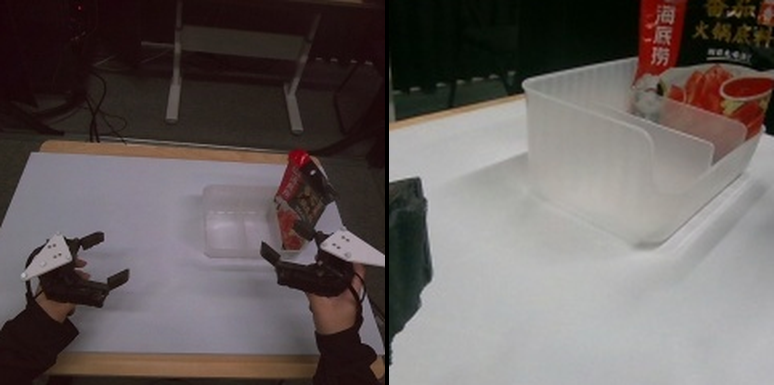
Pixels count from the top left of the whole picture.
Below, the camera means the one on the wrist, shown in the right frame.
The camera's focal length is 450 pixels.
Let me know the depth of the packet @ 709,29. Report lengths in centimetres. 42.0 centimetres
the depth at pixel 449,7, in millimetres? 2355 millimetres
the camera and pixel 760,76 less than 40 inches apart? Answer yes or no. Yes
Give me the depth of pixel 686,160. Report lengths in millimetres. 362 millimetres
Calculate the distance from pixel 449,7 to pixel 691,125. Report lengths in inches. 89.1 inches
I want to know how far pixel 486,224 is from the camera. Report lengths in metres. 0.335 metres
